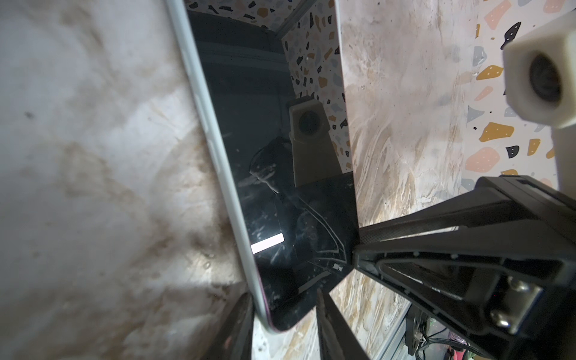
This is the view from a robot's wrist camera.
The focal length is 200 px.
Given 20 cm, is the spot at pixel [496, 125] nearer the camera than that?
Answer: No.
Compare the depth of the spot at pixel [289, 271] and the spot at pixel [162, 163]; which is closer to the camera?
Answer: The spot at pixel [162, 163] is nearer the lens.
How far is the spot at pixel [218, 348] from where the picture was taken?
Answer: The camera is 6.3 cm from the spot at pixel [218, 348].
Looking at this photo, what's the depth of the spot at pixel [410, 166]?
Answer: The camera is 22.8 cm from the spot at pixel [410, 166].
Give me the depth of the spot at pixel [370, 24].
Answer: The spot at pixel [370, 24] sits about 14.3 cm away.
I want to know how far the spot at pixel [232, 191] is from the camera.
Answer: The spot at pixel [232, 191] sits about 8.0 cm away.
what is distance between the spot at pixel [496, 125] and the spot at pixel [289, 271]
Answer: I'd say 62.2 cm.
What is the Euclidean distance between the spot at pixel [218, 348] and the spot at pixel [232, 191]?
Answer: ~4.8 cm
